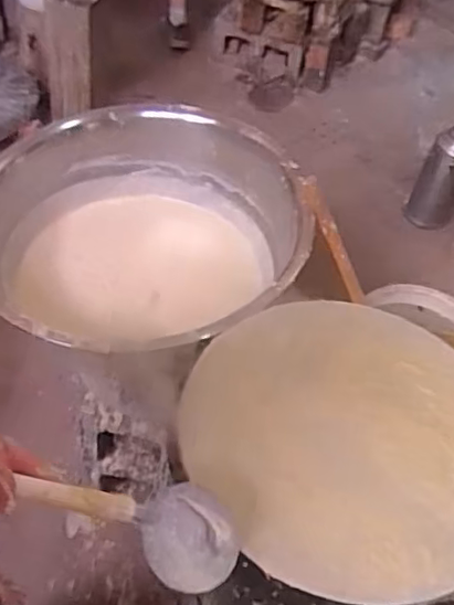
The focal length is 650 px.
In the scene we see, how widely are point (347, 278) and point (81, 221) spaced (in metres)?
0.522

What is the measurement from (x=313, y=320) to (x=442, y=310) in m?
0.399

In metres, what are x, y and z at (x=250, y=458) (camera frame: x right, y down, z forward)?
(0.025, 0.170, 0.704)

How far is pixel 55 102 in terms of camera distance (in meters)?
2.328

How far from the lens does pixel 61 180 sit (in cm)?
124.2

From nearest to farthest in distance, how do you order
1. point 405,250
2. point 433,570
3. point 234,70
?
point 433,570 < point 405,250 < point 234,70

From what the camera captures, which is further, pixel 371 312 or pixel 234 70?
pixel 234 70

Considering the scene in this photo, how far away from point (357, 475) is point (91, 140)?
2.672ft

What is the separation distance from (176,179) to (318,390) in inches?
25.47

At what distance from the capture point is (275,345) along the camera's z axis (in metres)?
0.807

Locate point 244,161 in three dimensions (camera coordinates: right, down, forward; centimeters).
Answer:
(3.1, -25.1, 119.0)

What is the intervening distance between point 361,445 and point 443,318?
0.482 metres

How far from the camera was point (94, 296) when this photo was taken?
1.188 meters

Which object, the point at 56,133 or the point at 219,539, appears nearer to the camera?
the point at 219,539

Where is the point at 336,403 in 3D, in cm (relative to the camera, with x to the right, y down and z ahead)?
(12.5, 11.7, 75.1)

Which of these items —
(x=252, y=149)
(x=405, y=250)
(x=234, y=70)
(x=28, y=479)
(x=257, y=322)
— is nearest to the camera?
(x=28, y=479)

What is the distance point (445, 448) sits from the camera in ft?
2.420

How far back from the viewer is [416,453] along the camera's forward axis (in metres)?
0.725

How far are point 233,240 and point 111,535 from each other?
2.281ft

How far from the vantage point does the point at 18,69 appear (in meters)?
2.494

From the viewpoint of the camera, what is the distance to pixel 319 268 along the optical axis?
1050 millimetres

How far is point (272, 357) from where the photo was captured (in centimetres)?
79.6

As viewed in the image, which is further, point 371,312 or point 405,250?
point 405,250
